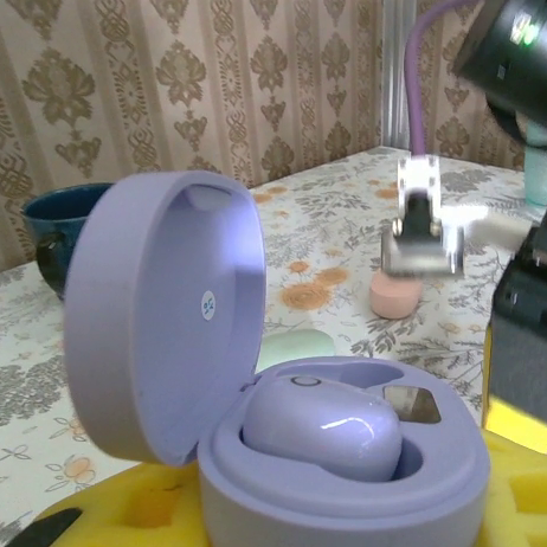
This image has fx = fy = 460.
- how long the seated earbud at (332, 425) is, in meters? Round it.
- 0.02 meters.
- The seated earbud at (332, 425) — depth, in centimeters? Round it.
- 6 centimeters.
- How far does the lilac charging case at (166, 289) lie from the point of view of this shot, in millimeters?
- 69 millimeters.
